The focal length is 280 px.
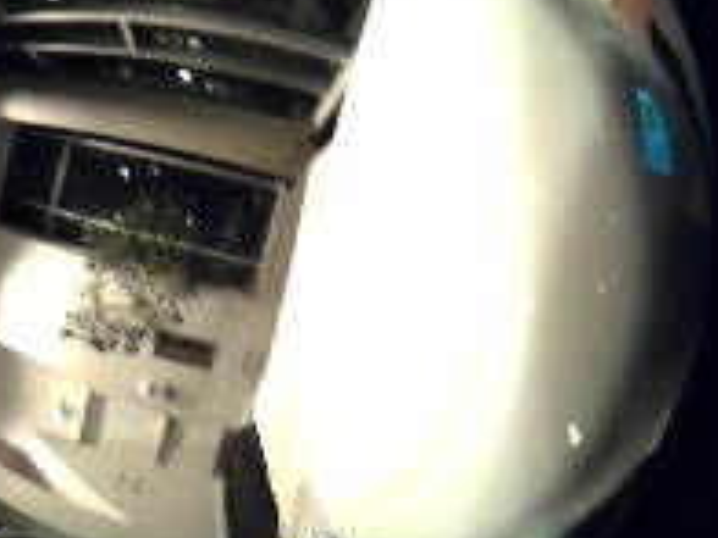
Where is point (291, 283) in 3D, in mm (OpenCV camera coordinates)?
(-216, 51, 930)

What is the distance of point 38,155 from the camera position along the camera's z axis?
1.766 metres

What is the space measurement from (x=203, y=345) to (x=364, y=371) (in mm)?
2976

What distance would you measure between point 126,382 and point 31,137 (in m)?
3.526

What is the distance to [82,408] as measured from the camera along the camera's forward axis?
2.181m

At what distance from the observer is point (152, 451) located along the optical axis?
8.679 ft

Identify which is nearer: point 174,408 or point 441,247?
point 441,247

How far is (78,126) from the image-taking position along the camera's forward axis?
4.762ft

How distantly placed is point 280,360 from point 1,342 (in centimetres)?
377.2

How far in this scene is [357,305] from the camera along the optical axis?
0.486m

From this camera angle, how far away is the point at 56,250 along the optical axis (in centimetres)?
189.0

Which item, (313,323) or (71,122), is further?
(71,122)

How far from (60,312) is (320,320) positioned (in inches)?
130.80

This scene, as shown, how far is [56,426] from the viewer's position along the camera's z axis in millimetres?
1976

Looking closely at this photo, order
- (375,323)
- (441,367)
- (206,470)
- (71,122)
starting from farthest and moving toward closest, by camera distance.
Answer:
(206,470) > (71,122) > (375,323) > (441,367)

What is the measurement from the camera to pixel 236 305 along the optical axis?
299.2 centimetres

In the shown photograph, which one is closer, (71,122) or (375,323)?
(375,323)

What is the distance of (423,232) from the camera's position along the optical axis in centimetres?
35.8

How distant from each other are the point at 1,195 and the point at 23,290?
4.606 feet

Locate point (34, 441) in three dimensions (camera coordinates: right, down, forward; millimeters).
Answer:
(-3714, 2696, 1792)

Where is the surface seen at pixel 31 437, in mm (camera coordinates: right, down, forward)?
(-3768, 2654, 1769)

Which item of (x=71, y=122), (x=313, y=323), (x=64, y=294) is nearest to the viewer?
(x=313, y=323)

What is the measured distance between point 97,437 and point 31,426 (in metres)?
1.009
